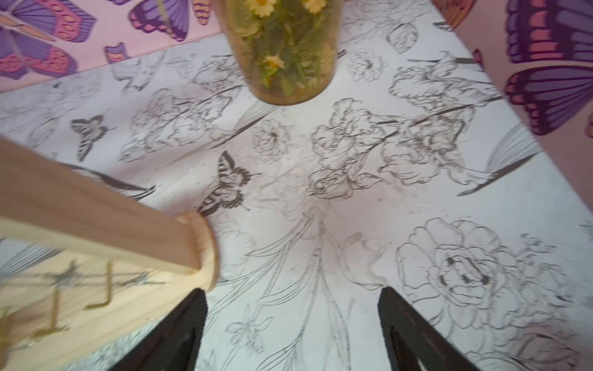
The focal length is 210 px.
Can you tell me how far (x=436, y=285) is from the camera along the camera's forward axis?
0.635ft

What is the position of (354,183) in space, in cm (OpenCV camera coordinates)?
(7.4, 0.2, 24.3)

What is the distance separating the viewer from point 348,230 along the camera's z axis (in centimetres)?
22.3

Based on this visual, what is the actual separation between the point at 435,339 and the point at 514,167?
261mm

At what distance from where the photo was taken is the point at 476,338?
0.175m

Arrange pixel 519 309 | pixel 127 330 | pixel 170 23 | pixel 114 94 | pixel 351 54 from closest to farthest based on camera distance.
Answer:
pixel 519 309, pixel 127 330, pixel 351 54, pixel 114 94, pixel 170 23

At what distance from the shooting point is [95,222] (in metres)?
0.122

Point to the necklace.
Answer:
(96,279)

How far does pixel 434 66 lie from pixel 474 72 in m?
0.049

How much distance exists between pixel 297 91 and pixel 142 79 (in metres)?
0.292

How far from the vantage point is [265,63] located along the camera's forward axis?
0.250 m

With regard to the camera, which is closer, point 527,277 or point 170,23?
point 527,277

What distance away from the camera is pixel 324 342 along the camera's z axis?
18.9 cm

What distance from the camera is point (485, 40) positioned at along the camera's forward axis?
0.310 m

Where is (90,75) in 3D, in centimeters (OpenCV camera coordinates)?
(-38.3, -18.9, 39.7)

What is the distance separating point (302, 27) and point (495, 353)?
1.063ft

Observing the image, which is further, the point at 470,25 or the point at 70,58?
the point at 70,58

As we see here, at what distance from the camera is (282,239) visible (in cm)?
22.9
